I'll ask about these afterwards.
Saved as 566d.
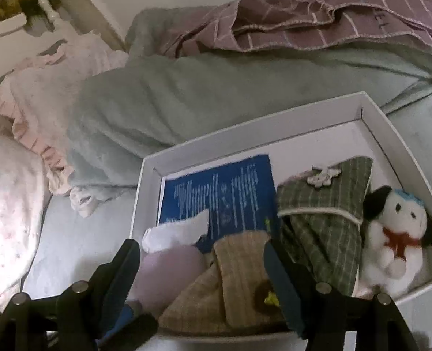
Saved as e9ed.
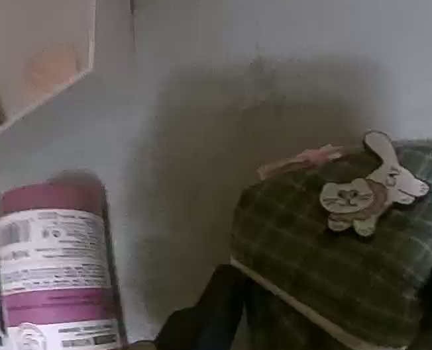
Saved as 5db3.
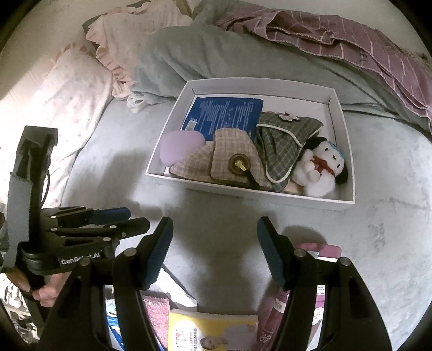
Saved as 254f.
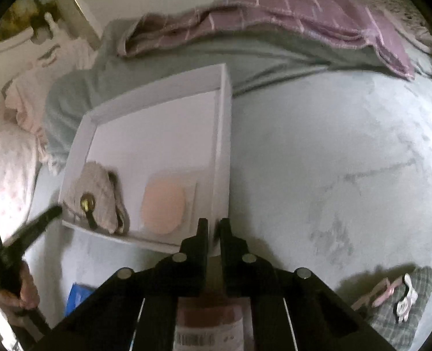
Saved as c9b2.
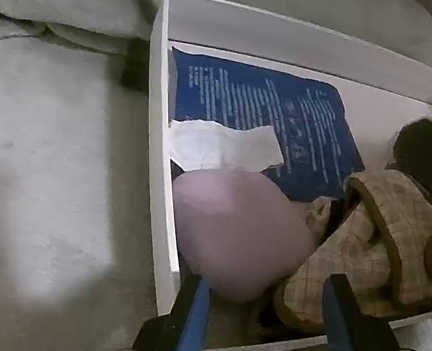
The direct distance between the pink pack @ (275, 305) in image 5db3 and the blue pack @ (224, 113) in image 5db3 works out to 10.6 inches.
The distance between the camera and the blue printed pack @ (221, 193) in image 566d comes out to 9.0 inches.
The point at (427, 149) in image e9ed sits 4.4 inches from the camera.
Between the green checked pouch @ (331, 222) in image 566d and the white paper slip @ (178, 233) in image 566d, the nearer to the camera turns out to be the green checked pouch.
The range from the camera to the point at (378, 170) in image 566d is 6.8 inches.
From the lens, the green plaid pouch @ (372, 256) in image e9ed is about 3.8 inches away.
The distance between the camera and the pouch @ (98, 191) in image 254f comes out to 6.4 inches.
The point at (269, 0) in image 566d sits 21.7 inches from the camera.
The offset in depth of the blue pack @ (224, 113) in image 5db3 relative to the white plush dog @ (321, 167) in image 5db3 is 4.4 inches.
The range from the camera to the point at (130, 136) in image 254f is 8.6 inches.
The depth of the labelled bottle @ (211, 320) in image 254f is 3.0 inches.
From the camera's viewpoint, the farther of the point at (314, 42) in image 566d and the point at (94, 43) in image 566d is the point at (94, 43) in image 566d.
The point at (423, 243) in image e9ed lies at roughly 3.7 inches from the camera.
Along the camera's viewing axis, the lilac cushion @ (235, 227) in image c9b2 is 5.9 inches out.
